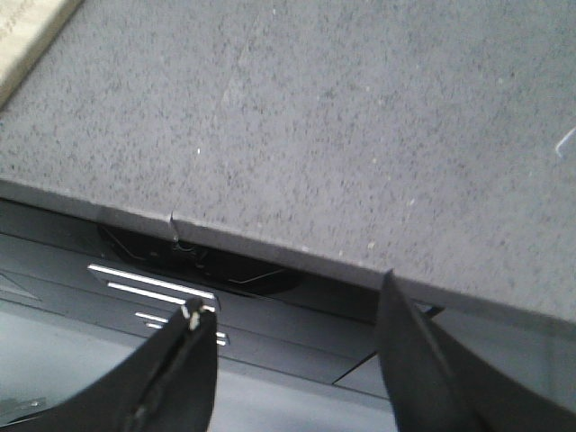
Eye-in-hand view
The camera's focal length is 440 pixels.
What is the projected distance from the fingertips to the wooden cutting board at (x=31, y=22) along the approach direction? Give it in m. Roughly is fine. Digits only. 0.30
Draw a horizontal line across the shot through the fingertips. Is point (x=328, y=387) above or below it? below
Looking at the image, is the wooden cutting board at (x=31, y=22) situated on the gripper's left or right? left
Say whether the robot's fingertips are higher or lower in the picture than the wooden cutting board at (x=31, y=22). lower
